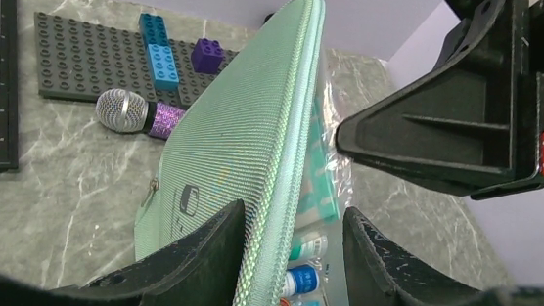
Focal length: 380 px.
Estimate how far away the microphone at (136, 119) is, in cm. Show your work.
Physical size ≈ 4.1 cm
Endpoints: (132, 132), (143, 99)
Size in the image = √((143 − 132)² + (132 − 99)²) = 35 px
Distance = focal length × physical size / size in the image = 380 × 4.1 / 35 = 44.5 cm
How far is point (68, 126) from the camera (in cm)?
43.0
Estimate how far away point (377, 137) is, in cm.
17.2
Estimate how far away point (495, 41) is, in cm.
19.0
